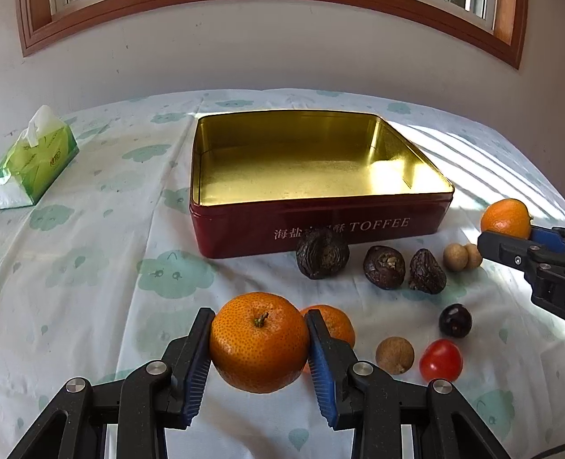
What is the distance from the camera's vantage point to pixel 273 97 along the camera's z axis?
49.4 centimetres

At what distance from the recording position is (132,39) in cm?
49.8

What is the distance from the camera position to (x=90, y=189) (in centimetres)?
26.9

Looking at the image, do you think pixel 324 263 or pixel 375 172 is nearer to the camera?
pixel 324 263

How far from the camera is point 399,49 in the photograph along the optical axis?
22.28 inches

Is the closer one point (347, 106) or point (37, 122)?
point (37, 122)

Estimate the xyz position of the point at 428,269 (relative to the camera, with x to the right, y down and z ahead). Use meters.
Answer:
(0.108, 0.028, 0.183)

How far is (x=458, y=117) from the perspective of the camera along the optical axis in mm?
559

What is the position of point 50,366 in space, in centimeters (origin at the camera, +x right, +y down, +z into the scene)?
(-16.3, 9.6, 12.5)

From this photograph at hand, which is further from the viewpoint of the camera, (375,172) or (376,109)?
(376,109)

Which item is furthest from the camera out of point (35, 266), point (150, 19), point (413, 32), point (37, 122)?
point (413, 32)

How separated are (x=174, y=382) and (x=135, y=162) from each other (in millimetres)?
318

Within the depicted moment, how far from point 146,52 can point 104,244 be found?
1.948ft

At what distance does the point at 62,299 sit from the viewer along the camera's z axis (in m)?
0.165

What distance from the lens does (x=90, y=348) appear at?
143 mm

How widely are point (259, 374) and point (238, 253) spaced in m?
0.133

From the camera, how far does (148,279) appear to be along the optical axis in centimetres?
19.0

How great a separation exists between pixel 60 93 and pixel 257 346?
2.968ft

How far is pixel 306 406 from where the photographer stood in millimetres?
135

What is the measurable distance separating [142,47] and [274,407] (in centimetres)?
76.7

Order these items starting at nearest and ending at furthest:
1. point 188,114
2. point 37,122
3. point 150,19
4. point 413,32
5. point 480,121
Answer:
1. point 37,122
2. point 188,114
3. point 150,19
4. point 413,32
5. point 480,121

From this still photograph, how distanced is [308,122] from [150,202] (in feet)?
0.696

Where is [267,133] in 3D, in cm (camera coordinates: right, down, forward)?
(-1.7, -12.1, 33.1)
